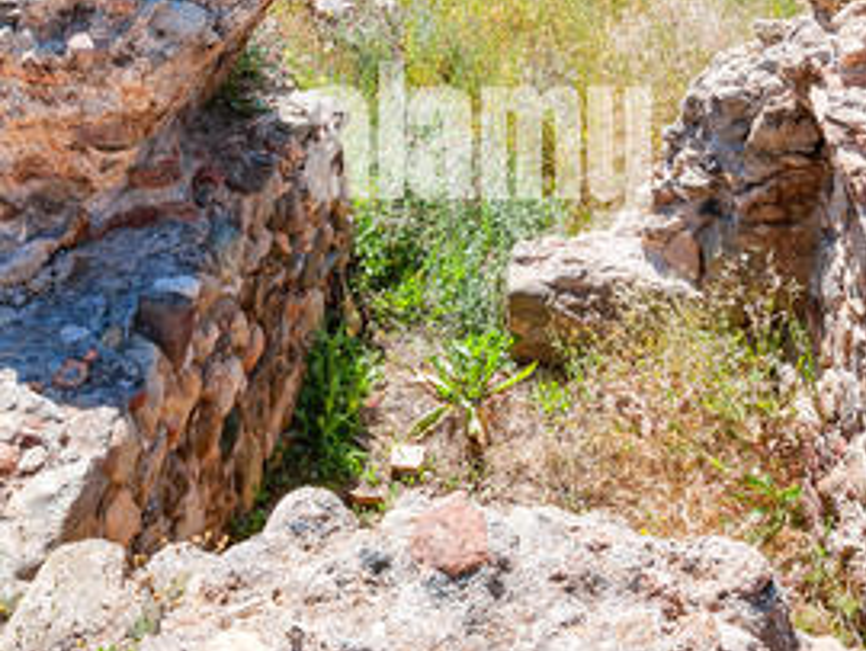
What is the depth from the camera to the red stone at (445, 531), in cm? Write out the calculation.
Opposite edges: (453, 493), (452, 580)
Real size parallel to the image plane ~ 15.3 cm
Apparent size = sqrt((453 - 452)**2 + (580 - 493)**2) = 87 px
Focal length ~ 970 px
Depth = focal length * real size / apparent size = 970 * 15.3 / 87 = 170.6 cm
